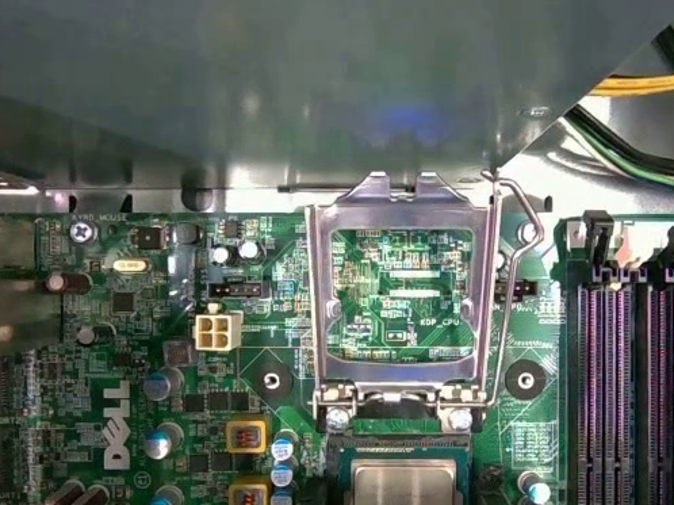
distance from point (337, 61) to the green motherboard @ (138, 360) is roughly 12 cm
The straight-line distance between point (547, 325) and point (311, 382) is 7 cm.
Relative to the camera, the green motherboard @ (138, 360) sits at a depth of 16 cm.
Taking depth into account, point (23, 149) and point (491, 172) are 11 cm apart.
The z-distance from the camera to point (448, 446) is 15 cm.
The range from the camera to point (337, 61) is 7 cm.
The Euclidean distance from point (448, 446) to point (246, 368) measures 6 cm.
